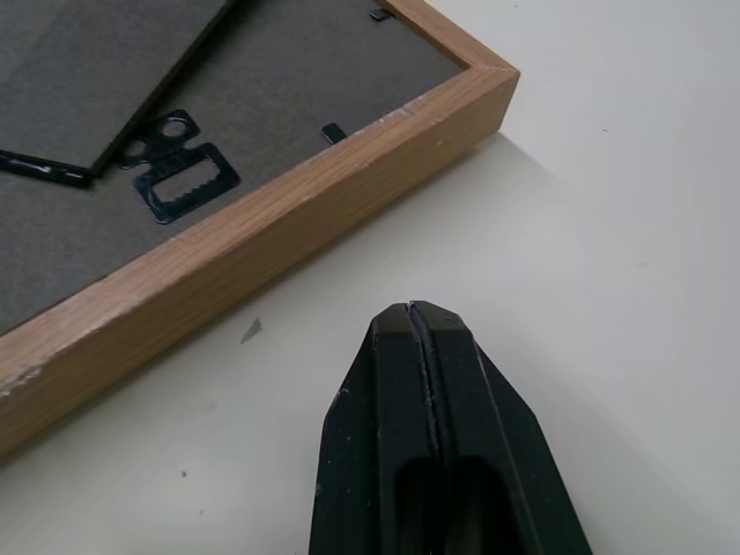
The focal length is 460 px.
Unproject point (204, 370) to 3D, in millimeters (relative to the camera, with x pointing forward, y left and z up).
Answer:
(107, 38, -22)

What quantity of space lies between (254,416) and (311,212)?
0.160 ft

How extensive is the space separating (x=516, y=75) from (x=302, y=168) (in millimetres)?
65

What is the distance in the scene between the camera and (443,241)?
12.6cm

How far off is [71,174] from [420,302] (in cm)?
9.0

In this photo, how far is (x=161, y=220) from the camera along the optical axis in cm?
10.4

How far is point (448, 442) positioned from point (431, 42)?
11.6 centimetres

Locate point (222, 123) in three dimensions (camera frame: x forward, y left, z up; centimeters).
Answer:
(11.9, 3.7, 4.0)

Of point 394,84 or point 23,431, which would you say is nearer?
point 23,431

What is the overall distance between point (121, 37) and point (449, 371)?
134 mm

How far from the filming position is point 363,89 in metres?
0.125

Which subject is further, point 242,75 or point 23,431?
point 242,75

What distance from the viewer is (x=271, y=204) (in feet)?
0.345

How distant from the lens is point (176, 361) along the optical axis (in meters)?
0.109

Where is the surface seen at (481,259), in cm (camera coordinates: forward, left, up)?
(12.2, -3.2, 0.5)

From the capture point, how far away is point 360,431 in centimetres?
6.2

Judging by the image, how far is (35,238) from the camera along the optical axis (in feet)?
0.329

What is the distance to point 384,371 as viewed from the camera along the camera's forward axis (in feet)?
0.222

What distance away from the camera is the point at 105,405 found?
10.3 centimetres

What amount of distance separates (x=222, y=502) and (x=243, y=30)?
5.14 inches
